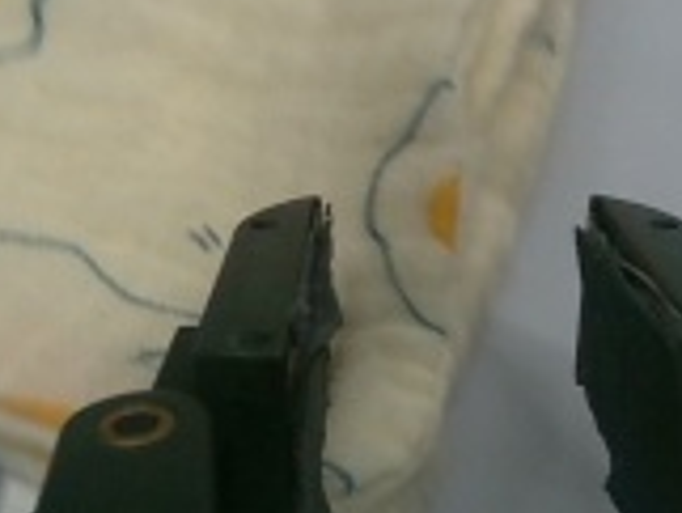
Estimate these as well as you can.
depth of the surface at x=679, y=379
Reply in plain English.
The camera is 0.073 meters from the surface at x=679, y=379.

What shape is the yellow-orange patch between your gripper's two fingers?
It is roughly a half circle.

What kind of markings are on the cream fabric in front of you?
It has thin, dark bluish wavy lines and a few yellow-orange patches.

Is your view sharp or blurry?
Somewhat blurry

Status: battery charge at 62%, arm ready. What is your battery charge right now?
62%

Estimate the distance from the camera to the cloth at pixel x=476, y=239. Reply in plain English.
0.112 meters or so.

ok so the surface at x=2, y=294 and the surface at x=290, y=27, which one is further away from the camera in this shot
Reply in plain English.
The surface at x=290, y=27 is further.

